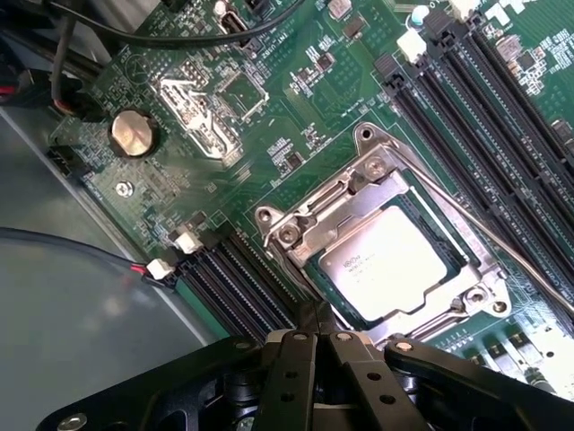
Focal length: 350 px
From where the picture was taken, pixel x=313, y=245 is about 15.4 cm away.
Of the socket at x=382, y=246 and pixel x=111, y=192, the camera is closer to the socket at x=382, y=246.
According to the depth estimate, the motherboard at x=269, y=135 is 15.3 cm from the camera.
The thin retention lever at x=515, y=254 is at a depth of 14.4 cm.
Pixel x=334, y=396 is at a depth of 10.2 cm.
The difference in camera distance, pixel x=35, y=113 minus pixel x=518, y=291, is 2.3 cm.
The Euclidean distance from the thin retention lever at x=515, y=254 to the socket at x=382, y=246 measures 5.4 cm.
